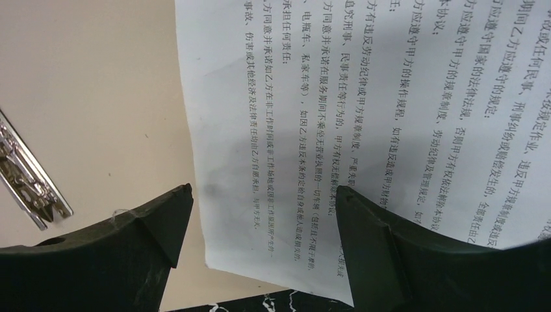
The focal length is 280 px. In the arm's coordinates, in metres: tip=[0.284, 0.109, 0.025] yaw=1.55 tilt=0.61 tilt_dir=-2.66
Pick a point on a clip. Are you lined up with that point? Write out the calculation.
Clip: pixel (39, 198)
Spot straight below the gripper: (268, 183)
Gap right in the picture ≈ -0.196 m
Gap up in the picture ≈ -0.040 m
Picture right, in the arm's axes = (cos(yaw), sin(yaw)) = (cos(1.55), sin(1.55)) = (0.021, 1.000)
Picture up, in the arm's axes = (-sin(yaw), cos(yaw)) = (-1.000, 0.021)
Move = gap right · picture right + gap up · picture up = -0.196 · (0.021, 1.000) + (-0.040) · (-1.000, 0.021) = (0.036, -0.197) m
New position = tip + move = (0.284, 0.109) + (0.036, -0.197) = (0.320, -0.088) m
Length of the move = √(0.036² + (-0.197)²) = 0.200 m
Lined up (within 0.02 m)? 0.200 ≥ 0.02, so no
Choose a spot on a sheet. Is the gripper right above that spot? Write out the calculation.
Sheet: pixel (381, 97)
Spot straight below the gripper: (268, 183)
Gap right in the picture ≈ 0.055 m
Gap up in the picture ≈ 0.050 m
Picture right, in the arm's axes = (cos(yaw), sin(yaw)) = (cos(1.55), sin(1.55)) = (0.021, 1.000)
Picture up, in the arm's axes = (-sin(yaw), cos(yaw)) = (-1.000, 0.021)
Move = gap right · picture right + gap up · picture up = 0.055 · (0.021, 1.000) + 0.050 · (-1.000, 0.021) = (-0.049, 0.056) m
New position = tip + move = (0.284, 0.109) + (-0.049, 0.056) = (0.235, 0.165) m
Length of the move = √((-0.049)² + 0.056²) = 0.074 m
Lined up (within 0.02 m)? 0.074 ≥ 0.02, so no
